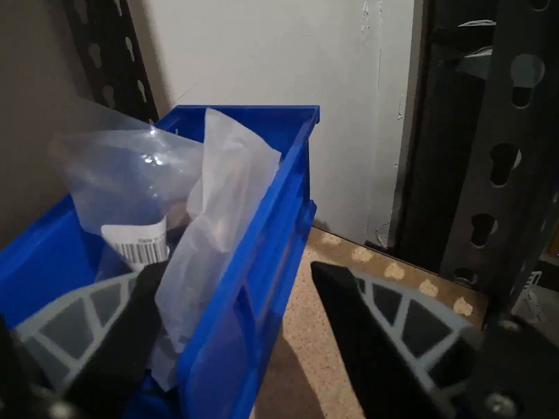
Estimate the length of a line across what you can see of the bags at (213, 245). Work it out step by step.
Real size ≈ 9.4 cm
Endpoints: (176, 385), (245, 127)
Apparent size = sqrt((245 - 176)^2 + (385 - 127)^2) = 267 px
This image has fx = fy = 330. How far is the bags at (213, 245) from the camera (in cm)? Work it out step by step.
Depth = focal length * real size / apparent size = 330 * 9.4 / 267 = 11.6 cm
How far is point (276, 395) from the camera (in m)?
0.141
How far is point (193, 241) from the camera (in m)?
0.110
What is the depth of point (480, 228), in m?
0.159
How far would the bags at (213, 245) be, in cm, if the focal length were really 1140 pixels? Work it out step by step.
Depth = focal length * real size / apparent size = 1140 * 9.4 / 267 = 40.1 cm
